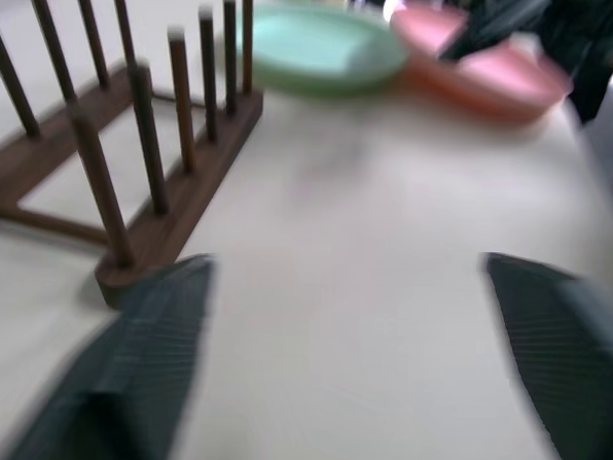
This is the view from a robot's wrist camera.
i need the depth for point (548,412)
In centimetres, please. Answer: Maybe 7.6 cm.
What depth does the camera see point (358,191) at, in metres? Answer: Roughly 0.272 m.
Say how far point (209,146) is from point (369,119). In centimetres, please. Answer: roughly 15.2 cm
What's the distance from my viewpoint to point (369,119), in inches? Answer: About 13.8 in.
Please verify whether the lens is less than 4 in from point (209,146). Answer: no
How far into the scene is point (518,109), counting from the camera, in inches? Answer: Estimated at 14.3 in.
